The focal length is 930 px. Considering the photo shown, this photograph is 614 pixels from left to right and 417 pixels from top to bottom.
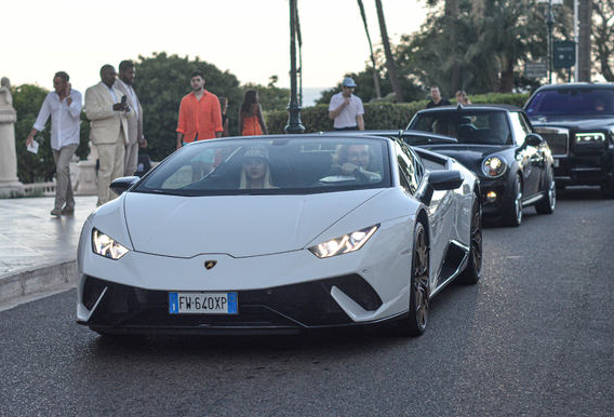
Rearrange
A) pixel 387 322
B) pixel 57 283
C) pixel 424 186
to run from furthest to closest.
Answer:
pixel 57 283
pixel 424 186
pixel 387 322

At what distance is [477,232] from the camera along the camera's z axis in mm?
7575

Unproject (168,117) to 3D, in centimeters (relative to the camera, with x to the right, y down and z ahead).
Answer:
(-899, -591, 6064)

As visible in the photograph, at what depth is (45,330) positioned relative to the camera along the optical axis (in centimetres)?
590

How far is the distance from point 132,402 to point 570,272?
479cm

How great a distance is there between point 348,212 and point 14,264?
155 inches

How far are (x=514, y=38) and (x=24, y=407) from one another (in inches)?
2007

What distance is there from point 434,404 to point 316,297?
0.94 meters

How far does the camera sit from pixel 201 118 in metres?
12.7

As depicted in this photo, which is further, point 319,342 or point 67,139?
point 67,139

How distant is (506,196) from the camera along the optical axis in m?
11.2

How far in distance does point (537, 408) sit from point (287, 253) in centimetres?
149

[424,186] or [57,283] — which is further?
[57,283]

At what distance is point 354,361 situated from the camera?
492cm

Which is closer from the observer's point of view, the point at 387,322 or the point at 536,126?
the point at 387,322

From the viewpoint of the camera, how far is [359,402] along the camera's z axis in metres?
4.15

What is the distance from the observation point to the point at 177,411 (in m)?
4.06

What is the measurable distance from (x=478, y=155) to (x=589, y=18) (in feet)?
68.1

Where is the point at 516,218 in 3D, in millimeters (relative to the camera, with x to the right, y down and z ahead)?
(2547, 125, 11343)

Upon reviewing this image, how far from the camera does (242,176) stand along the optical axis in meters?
5.76

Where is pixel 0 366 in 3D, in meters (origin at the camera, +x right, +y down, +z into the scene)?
(-1.62, 0.84, 4.94)

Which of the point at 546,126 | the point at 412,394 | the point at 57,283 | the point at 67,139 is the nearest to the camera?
the point at 412,394

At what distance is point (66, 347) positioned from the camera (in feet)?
17.6
